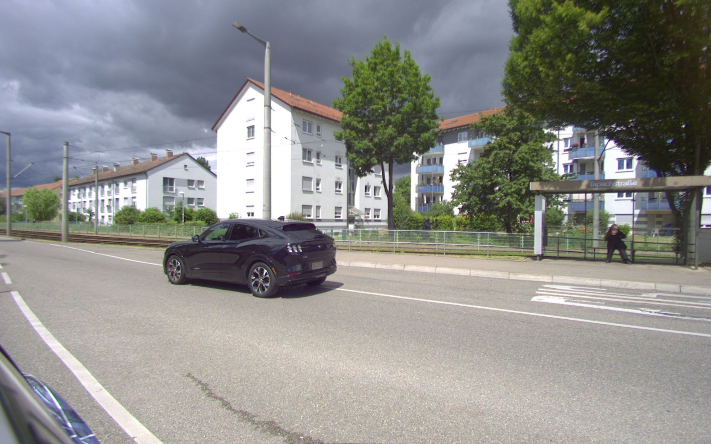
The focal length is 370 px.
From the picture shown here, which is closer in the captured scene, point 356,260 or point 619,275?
point 356,260

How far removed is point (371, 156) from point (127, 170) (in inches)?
2241

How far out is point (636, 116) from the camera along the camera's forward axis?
1035 cm

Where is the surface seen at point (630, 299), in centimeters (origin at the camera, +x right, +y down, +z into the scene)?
(530, 145, 698)

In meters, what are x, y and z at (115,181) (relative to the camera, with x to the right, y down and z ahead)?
(-38.56, -6.20, 60.72)

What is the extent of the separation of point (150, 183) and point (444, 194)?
4162 cm

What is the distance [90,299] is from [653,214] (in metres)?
43.7

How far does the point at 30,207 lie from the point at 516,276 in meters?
91.6

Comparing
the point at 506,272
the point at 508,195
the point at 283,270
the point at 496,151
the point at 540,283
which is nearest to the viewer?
the point at 283,270

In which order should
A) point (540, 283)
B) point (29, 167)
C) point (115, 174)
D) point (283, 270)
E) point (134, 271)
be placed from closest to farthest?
point (283, 270)
point (540, 283)
point (134, 271)
point (29, 167)
point (115, 174)

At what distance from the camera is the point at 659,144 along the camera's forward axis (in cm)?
1091

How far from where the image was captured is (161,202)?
176 feet

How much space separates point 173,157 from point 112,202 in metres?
13.3

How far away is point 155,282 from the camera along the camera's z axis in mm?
9344

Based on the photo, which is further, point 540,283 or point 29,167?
point 29,167

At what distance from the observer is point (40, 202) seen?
72.9m

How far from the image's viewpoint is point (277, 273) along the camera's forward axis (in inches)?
282

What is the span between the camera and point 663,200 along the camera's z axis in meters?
33.0

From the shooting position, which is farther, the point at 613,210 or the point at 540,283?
the point at 613,210

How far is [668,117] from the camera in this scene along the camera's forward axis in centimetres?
1079

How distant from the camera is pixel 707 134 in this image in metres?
10.4

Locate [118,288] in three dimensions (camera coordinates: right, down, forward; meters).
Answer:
(-5.38, 1.53, 8.58)

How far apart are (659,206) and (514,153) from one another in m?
18.2
